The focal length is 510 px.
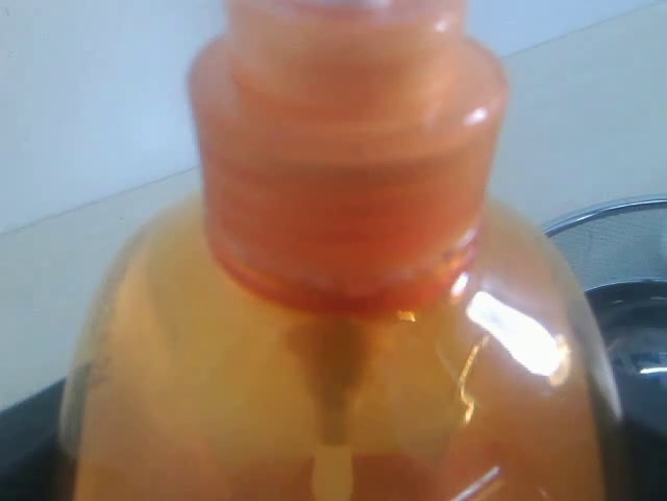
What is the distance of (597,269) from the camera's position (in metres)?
0.270

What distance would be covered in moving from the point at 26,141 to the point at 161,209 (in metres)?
0.125

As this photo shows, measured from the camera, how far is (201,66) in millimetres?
464

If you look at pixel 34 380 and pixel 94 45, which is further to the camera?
pixel 94 45

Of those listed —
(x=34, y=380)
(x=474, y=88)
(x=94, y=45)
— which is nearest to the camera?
(x=34, y=380)

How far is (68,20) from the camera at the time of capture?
398 millimetres

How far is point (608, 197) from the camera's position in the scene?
36.2cm

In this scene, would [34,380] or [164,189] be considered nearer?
[34,380]

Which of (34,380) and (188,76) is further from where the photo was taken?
(188,76)

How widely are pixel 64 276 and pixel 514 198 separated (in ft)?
1.171

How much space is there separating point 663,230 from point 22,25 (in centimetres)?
44.9

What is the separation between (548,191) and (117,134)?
36.7 cm

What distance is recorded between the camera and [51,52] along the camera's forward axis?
0.409 metres

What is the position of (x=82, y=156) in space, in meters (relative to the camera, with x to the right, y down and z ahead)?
(-0.225, -0.065, 0.469)

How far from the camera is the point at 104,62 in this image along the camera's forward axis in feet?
1.391

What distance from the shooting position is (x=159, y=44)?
428 millimetres

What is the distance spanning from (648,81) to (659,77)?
12mm

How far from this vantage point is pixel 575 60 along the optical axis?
0.503 m

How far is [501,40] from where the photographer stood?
517 mm

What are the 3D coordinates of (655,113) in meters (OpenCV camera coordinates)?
(0.263, -0.092, 0.420)

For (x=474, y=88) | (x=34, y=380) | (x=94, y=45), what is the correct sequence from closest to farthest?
(x=34, y=380)
(x=94, y=45)
(x=474, y=88)

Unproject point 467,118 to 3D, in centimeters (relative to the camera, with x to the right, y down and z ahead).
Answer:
(12.3, -9.8, 46.5)

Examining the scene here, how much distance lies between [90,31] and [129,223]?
0.157m
